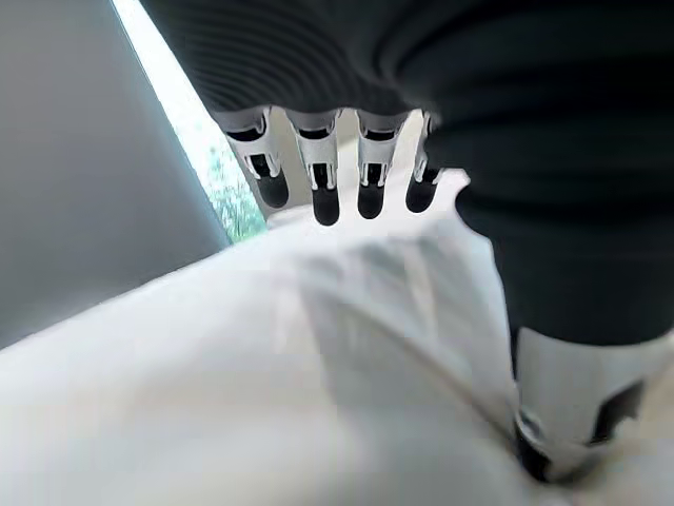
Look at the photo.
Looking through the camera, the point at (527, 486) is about 8.3 cm away.
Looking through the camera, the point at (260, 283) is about 16.7 cm away.
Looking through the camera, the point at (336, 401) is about 11.2 cm away.
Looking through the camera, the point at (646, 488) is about 7.3 cm away.
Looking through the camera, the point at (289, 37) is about 6.3 cm away.
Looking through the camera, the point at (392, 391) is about 10.7 cm away.
